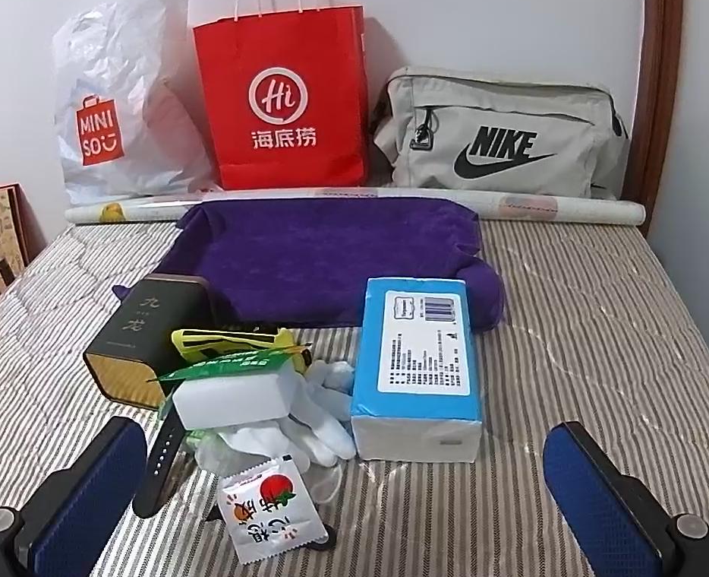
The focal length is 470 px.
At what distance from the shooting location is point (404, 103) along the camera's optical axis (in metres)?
0.625

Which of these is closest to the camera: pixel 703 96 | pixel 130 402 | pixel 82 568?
pixel 82 568

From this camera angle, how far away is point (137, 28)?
1.784 feet

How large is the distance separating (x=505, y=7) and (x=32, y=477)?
0.851 meters

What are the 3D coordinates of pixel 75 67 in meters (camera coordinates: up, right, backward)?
(0.335, -0.420, -0.557)

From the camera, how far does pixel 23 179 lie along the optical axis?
0.826 meters

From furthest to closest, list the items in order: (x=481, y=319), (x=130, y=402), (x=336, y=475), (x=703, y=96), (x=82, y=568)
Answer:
(x=703, y=96), (x=481, y=319), (x=130, y=402), (x=336, y=475), (x=82, y=568)

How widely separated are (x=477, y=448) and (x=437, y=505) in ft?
0.164

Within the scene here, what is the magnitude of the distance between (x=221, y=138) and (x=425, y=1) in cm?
38.2

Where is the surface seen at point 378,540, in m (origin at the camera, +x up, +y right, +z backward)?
(-0.170, 0.017, -0.283)

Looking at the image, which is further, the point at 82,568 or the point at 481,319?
the point at 481,319

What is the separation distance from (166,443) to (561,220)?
0.553m

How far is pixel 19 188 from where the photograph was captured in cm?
84.0

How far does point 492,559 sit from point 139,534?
9.82 inches

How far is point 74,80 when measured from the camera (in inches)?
22.25

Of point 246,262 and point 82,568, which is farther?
point 246,262

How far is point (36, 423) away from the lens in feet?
1.174

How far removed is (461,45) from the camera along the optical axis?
65.7 centimetres

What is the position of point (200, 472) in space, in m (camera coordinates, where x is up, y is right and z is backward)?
(-0.142, -0.118, -0.328)

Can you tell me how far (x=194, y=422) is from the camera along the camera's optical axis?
310 mm

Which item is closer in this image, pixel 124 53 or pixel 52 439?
pixel 52 439

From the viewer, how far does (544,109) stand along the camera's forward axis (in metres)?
0.581

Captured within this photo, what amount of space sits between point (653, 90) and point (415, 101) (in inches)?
16.75
